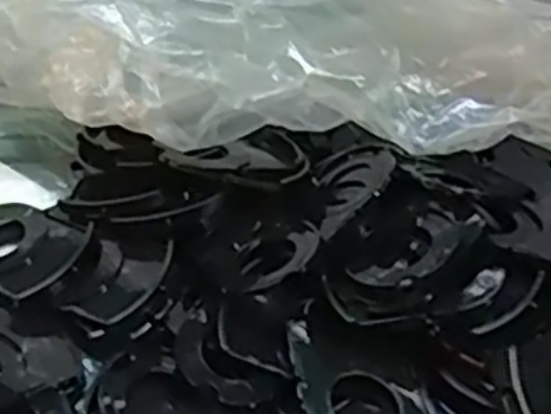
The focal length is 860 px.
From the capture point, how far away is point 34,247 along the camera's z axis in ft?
1.48

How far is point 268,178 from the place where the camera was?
1.490 ft

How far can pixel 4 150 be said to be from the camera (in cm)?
49.5

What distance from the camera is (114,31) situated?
0.42 metres

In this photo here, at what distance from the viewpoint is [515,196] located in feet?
1.52

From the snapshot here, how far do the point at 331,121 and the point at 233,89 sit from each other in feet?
0.34

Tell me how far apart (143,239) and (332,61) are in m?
0.14

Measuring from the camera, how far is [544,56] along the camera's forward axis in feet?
1.48

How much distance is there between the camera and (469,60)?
1.541ft

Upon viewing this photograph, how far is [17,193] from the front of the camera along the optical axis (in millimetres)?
483

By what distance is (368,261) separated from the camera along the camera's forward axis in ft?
1.40

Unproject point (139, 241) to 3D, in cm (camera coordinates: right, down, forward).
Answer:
(-7.3, 1.8, 45.9)

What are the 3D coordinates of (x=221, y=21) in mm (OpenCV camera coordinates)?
(-28, -95, 436)

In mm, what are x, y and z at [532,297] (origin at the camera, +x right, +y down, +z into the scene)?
(112, 39, 410)
